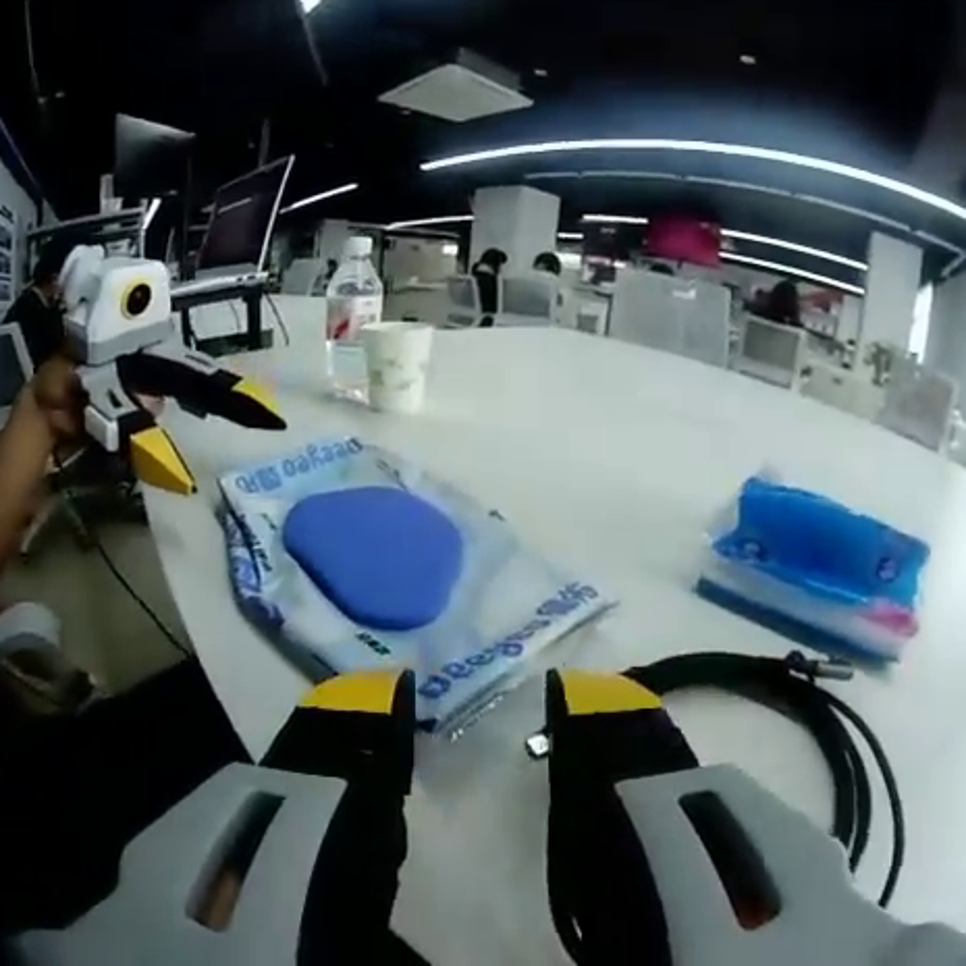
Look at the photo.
How much jaw opening does the cup require in m? No need to be exact. Number only. 0.06
Work out how far the cup is from the camera's viewpoint. [m] No need to be exact. Number only. 0.40
Depth to the tissue pack, please. [m] No need to be exact. Number only. 0.18
Straight-line distance, the tissue pack at pixel (x=817, y=551) to the packet at pixel (x=391, y=561) in m? No need to be exact. Number only. 0.22
How far is the packet from where the picture was taken in m? No need to be exact. Number only. 0.20
